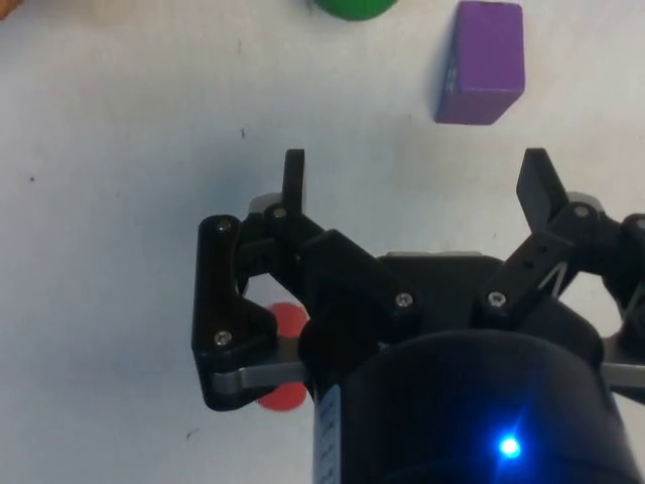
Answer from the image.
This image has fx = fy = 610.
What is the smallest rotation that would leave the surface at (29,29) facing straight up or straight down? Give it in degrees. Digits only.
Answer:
0
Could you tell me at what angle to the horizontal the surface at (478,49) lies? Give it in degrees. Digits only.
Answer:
45
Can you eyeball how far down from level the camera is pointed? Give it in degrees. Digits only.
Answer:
54
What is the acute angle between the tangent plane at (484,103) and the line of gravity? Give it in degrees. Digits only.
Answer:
44
